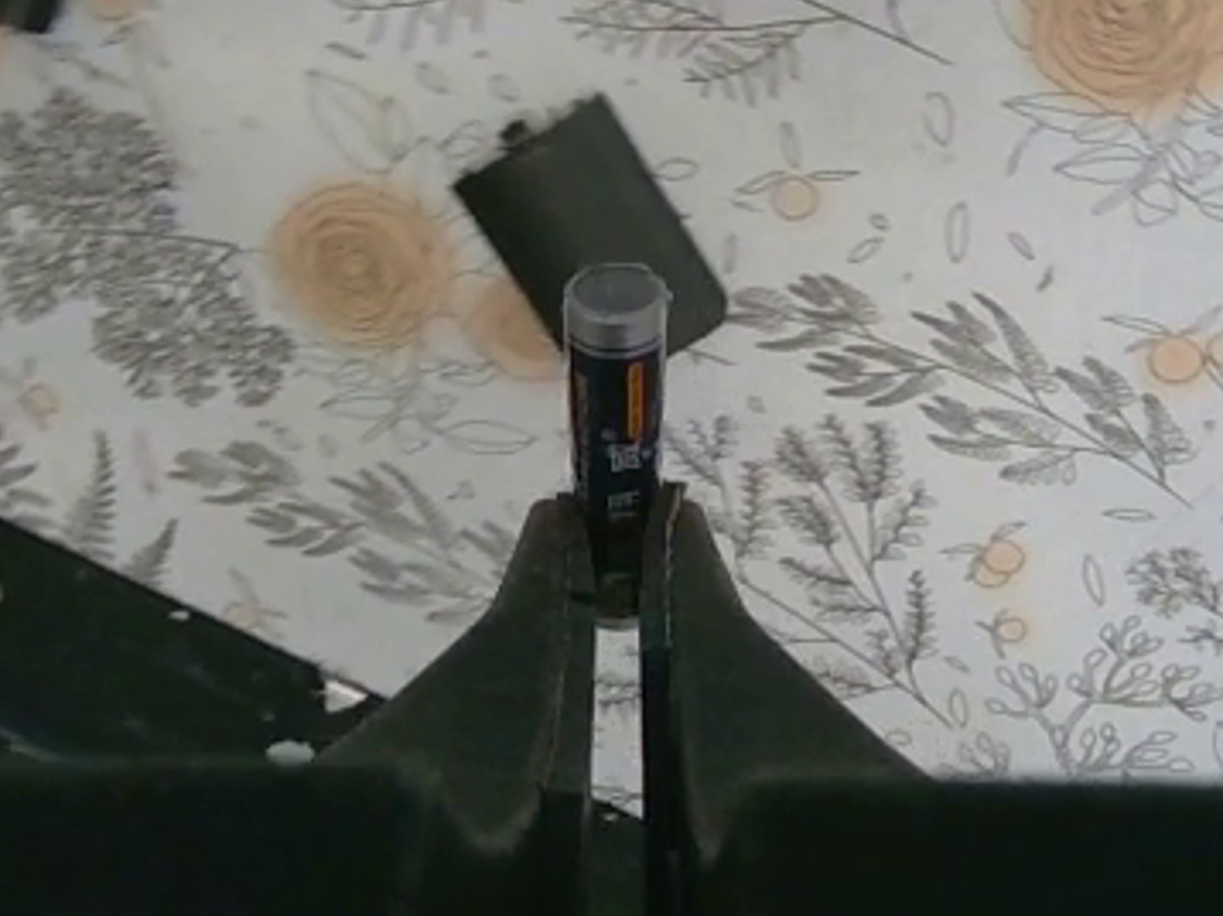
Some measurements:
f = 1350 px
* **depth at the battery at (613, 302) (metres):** 0.129
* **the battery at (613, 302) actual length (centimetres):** 3.0
